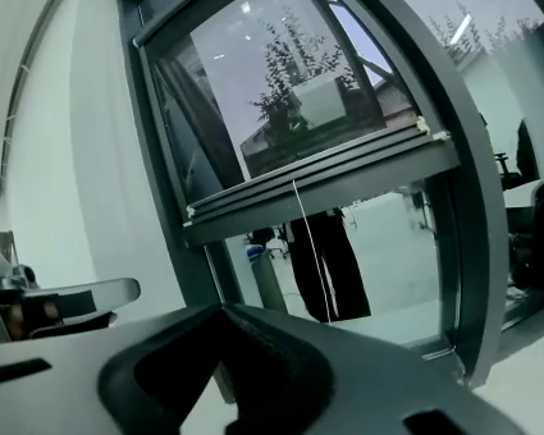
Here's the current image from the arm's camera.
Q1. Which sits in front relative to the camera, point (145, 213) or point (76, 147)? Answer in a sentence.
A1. In the comparison between point (145, 213) and point (76, 147), the closer to the camera is point (76, 147).

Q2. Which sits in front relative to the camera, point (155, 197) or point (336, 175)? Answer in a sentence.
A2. In the comparison between point (155, 197) and point (336, 175), the closer to the camera is point (336, 175).

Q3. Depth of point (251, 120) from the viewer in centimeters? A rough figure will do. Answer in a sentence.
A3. Point (251, 120) sits 48 cm from the camera.

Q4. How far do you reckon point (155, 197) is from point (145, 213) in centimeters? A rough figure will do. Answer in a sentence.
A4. Going straight from point (155, 197) to point (145, 213) covers 6 cm.

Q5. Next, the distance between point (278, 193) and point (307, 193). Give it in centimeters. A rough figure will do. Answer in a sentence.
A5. A string stretched from point (278, 193) to point (307, 193) would measure 7 cm.

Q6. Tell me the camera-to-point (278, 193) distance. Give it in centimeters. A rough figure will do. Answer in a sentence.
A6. Measured from the camera, point (278, 193) is 46 cm away.

